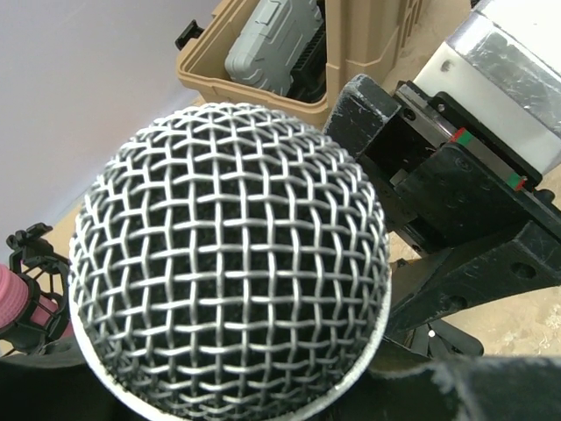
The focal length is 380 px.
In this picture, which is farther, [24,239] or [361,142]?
[24,239]

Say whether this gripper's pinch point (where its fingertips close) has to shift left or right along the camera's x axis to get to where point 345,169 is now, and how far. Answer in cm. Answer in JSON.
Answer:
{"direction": "right", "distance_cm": 2.6}

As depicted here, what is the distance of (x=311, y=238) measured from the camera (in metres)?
0.061

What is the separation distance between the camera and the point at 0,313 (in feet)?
0.832

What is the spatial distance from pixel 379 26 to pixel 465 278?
0.763ft

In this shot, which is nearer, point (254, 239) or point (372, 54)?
point (254, 239)

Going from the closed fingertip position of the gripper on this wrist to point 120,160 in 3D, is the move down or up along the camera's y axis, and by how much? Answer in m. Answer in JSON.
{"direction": "up", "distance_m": 0.034}

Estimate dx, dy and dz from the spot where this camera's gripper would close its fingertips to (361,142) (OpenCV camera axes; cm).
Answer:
(4.7, -5.3, 0.4)

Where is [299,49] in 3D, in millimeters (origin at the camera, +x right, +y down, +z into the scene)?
(30, -260, 612)

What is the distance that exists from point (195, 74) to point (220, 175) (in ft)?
1.577

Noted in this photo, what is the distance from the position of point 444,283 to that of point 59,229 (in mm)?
693

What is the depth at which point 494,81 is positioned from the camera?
0.129 m

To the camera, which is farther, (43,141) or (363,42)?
(43,141)

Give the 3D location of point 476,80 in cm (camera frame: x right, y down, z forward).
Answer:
(6.7, -4.5, 13.2)

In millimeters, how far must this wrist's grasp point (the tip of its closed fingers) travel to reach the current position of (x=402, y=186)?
78

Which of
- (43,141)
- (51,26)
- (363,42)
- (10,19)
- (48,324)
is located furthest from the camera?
(43,141)

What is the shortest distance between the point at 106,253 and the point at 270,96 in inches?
15.98

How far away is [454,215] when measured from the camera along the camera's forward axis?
15.8cm

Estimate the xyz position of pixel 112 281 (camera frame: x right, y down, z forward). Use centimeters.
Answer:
(-2.7, 1.1, 5.9)

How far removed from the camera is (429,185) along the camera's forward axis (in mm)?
155

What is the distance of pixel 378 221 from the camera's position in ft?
0.232

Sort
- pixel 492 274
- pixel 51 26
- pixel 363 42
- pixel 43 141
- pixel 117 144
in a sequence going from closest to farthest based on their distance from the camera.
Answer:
pixel 492 274 < pixel 363 42 < pixel 51 26 < pixel 43 141 < pixel 117 144

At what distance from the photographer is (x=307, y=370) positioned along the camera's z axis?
0.033m

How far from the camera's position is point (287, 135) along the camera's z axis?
68 millimetres

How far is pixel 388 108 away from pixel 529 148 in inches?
1.98

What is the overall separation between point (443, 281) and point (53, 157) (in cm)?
67.1

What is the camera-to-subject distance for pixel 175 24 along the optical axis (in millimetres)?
647
